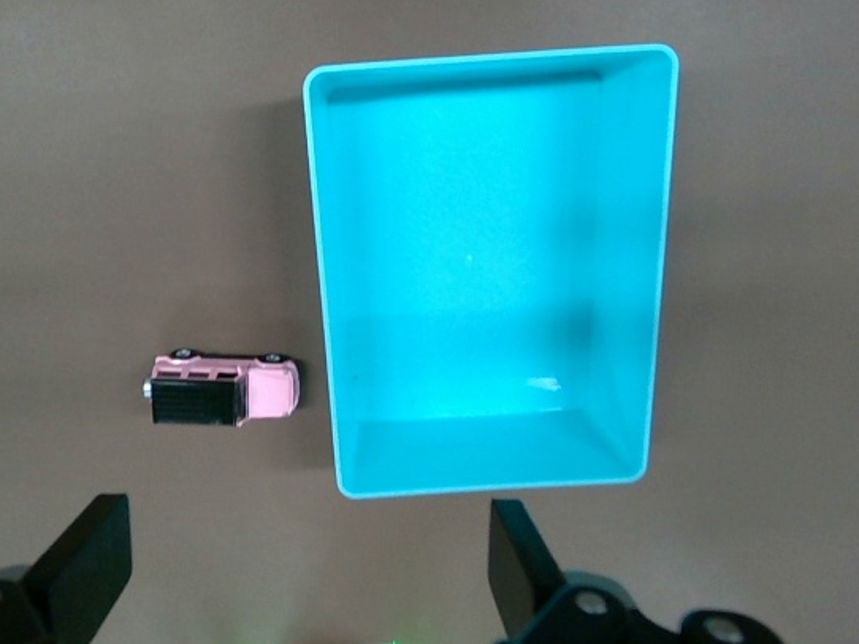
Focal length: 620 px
how far is the turquoise bin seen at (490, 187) in front of gripper along the direction its pointing
[A] 24cm
[B] 34cm
[C] 47cm
[D] 67cm
Answer: B
remaining gripper advance to the pink jeep toy?
[A] 57cm
[B] 31cm
Answer: B
Should the hand be moved left or right to match up with the turquoise bin?
[A] right
[B] left
Answer: A
left or right for the pink jeep toy
[A] right
[B] left
Answer: B
How far up or down in the gripper frame must the TCP shift to be aligned with the turquoise bin?
[A] 10cm down
[B] 10cm up
Answer: B
